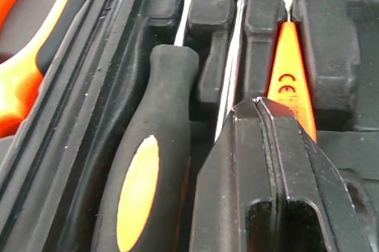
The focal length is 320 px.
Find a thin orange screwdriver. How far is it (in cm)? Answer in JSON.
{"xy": [285, 72], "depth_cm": 11.2}
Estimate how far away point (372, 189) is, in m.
0.106
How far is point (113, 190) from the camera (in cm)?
8.8
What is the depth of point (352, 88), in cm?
10.8
